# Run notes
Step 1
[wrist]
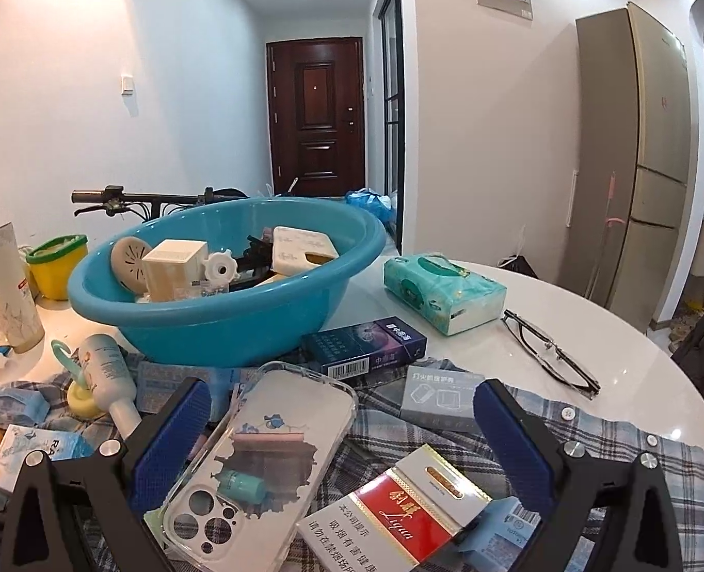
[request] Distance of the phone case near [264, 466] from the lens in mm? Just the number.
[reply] 159
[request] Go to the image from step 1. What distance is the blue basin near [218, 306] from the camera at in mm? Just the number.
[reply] 174
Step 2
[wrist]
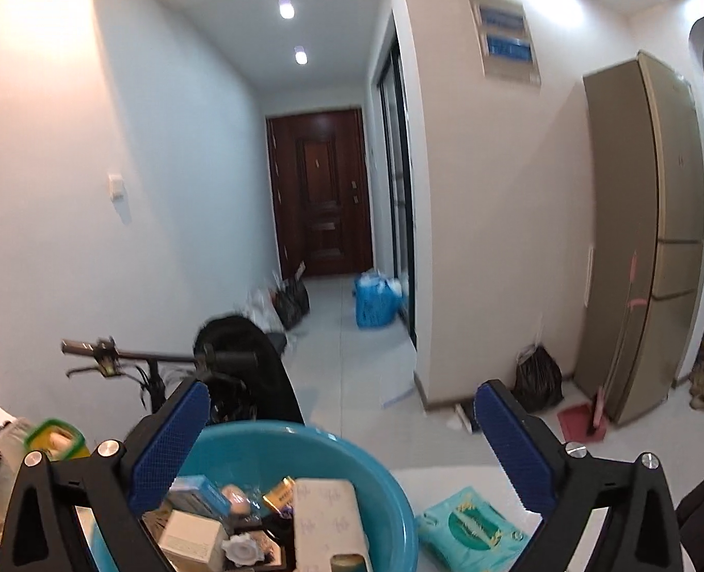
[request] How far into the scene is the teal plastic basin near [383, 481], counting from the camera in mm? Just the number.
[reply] 287
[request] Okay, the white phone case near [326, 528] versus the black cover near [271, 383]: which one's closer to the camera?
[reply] white phone case
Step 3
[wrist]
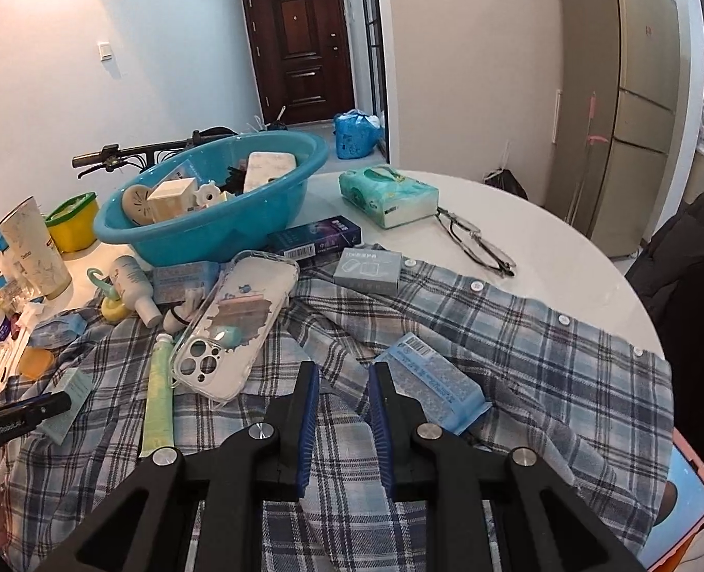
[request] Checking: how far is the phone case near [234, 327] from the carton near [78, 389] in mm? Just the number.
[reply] 197
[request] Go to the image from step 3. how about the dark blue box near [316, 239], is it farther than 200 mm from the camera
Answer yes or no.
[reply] Yes.
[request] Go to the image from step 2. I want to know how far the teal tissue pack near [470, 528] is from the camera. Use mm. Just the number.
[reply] 249
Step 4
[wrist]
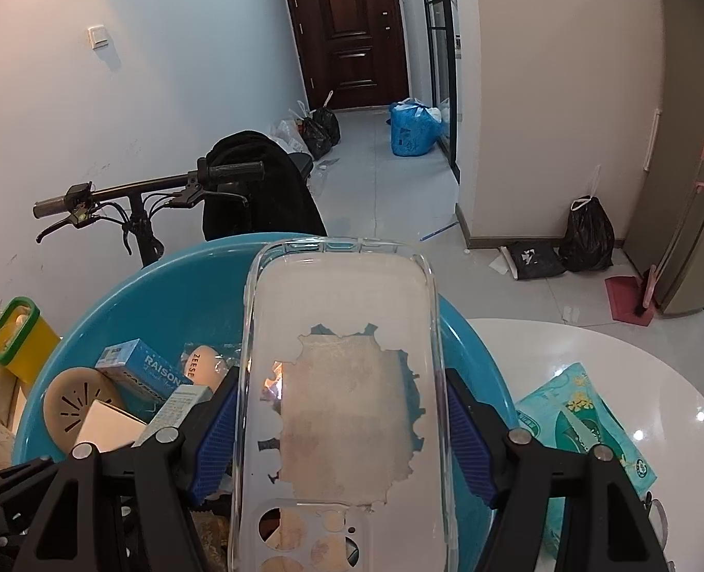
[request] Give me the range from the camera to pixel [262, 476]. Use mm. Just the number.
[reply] 86
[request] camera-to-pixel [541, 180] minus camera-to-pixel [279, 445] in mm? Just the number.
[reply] 1036
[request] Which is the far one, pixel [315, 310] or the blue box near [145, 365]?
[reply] blue box near [145, 365]
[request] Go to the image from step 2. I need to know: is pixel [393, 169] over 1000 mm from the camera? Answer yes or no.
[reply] Yes.
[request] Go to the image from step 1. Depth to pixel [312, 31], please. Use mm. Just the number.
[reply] 2936
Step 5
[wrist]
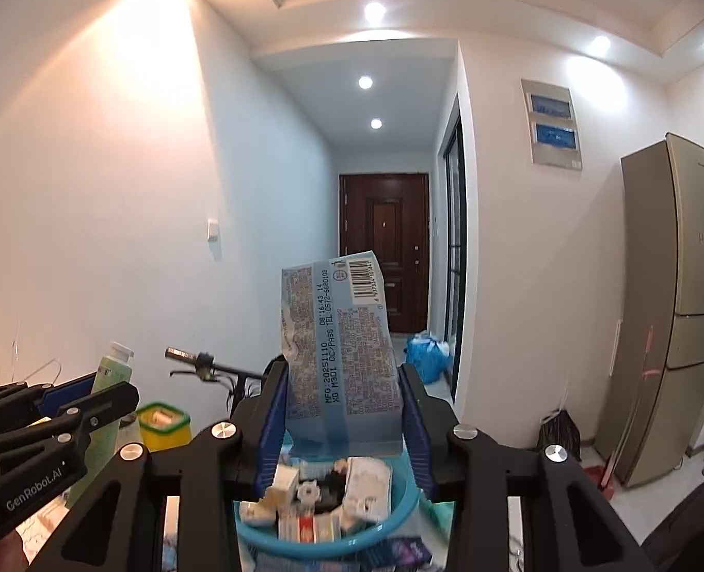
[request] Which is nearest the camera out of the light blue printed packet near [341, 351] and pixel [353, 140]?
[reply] light blue printed packet near [341, 351]
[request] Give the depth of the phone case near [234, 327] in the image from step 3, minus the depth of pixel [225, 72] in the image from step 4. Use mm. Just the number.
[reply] -1172
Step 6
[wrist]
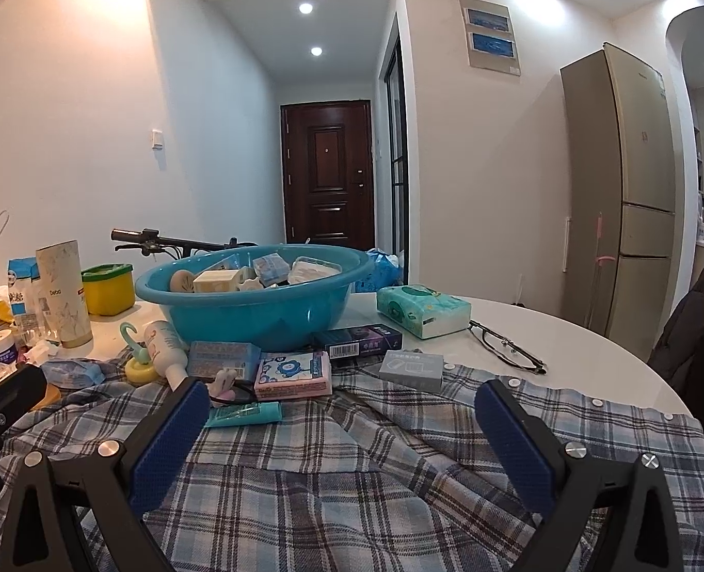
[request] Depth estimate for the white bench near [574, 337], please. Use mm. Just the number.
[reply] 378
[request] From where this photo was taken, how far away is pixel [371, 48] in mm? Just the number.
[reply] 2516
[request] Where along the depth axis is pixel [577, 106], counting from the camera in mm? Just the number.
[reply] 1204
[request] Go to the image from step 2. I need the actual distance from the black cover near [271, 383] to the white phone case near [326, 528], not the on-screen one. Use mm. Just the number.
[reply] 838
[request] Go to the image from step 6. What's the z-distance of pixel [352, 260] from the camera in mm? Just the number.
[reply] 481
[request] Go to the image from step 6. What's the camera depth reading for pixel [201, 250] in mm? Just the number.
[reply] 833
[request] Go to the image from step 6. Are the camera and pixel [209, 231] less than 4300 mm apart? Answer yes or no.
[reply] Yes.
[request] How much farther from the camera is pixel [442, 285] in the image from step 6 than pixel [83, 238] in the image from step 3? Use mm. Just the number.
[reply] 1191
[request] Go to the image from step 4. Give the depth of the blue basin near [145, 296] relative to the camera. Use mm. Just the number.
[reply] 233
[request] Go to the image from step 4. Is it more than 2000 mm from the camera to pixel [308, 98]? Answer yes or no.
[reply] Yes.
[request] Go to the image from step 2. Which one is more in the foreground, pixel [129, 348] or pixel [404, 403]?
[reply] pixel [129, 348]
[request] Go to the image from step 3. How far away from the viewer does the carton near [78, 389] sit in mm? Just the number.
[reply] 224
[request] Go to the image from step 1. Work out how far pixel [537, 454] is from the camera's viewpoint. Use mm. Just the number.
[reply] 62
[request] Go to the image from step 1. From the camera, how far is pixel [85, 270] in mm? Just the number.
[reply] 237
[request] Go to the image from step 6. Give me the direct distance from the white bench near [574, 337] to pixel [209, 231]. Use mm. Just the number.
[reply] 1955
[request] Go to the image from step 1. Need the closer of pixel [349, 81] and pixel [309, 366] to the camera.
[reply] pixel [309, 366]
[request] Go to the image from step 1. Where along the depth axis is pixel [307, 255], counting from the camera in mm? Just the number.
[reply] 312
